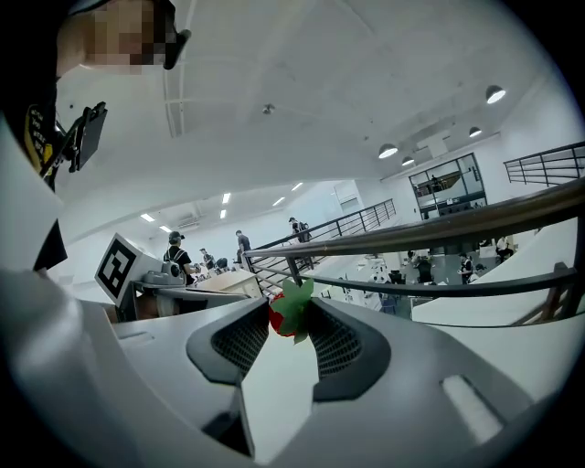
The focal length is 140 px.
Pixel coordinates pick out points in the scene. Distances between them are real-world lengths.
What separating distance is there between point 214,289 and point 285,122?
3.890 metres

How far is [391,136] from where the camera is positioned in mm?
3948

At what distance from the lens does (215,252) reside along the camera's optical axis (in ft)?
23.093

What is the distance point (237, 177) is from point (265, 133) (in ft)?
4.321

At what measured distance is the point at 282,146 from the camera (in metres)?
2.993

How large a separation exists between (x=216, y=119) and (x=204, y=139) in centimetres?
47.9

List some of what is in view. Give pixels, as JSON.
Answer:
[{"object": "strawberry", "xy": [277, 315]}]

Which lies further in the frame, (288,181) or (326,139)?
(326,139)

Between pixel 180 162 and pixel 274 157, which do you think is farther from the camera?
pixel 274 157

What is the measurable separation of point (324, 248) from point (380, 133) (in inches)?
220.51

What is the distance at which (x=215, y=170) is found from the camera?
2239 mm

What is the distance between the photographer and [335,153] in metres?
3.999

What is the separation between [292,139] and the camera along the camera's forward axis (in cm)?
313.0

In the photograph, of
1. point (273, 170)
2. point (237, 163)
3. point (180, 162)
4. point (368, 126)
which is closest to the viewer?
point (180, 162)

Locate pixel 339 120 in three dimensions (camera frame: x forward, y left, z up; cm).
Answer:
(311.8, -133.8, 311.8)

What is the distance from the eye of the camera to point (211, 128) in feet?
7.068

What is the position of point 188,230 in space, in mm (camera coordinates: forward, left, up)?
(6394, 5517, 44)

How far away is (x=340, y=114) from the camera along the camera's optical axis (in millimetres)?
2922
